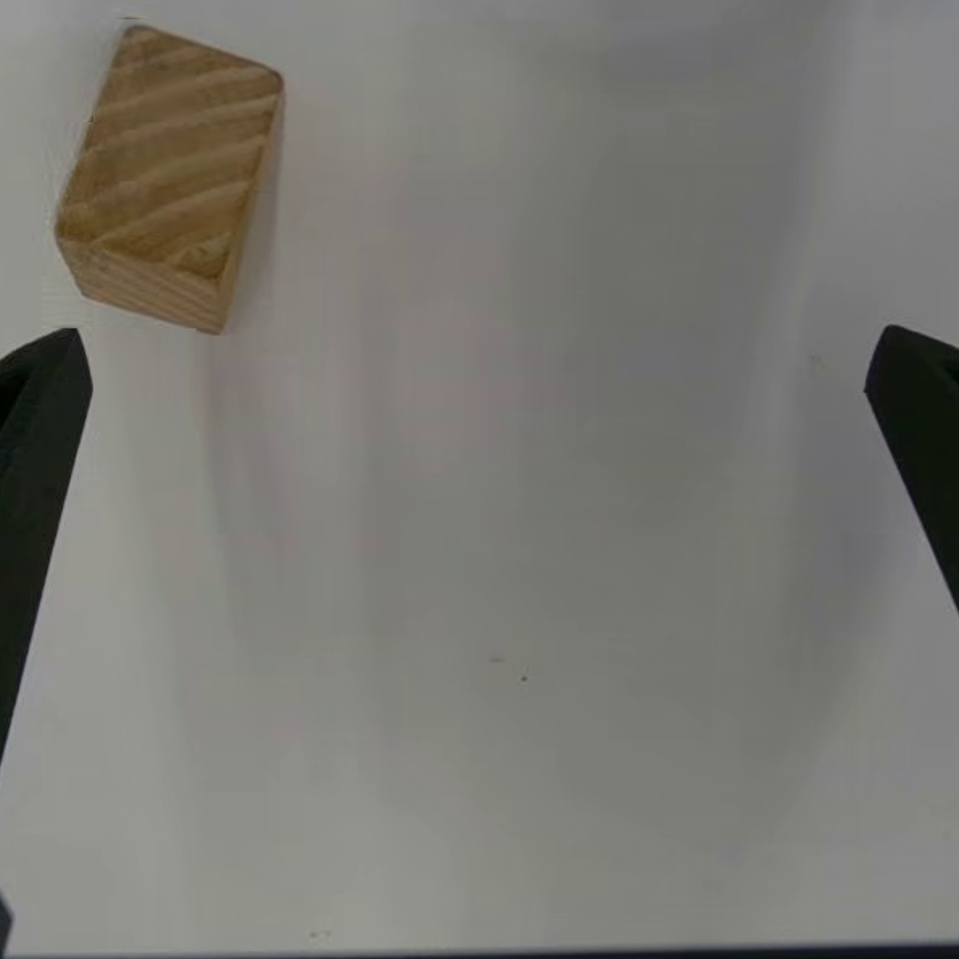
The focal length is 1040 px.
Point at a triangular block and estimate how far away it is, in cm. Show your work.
Pixel: (169, 182)
Edges: (129, 311), (207, 46)
Span in pixels = √((207 − 129)² + (311 − 46)²) = 276 px
True span ≈ 4.5 cm
Distance = focal length × true span / span in pixels = 1040 × 4.5 / 276 = 17.0 cm
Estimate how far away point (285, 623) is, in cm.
22.6
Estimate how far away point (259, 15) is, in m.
0.16
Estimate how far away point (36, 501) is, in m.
0.11
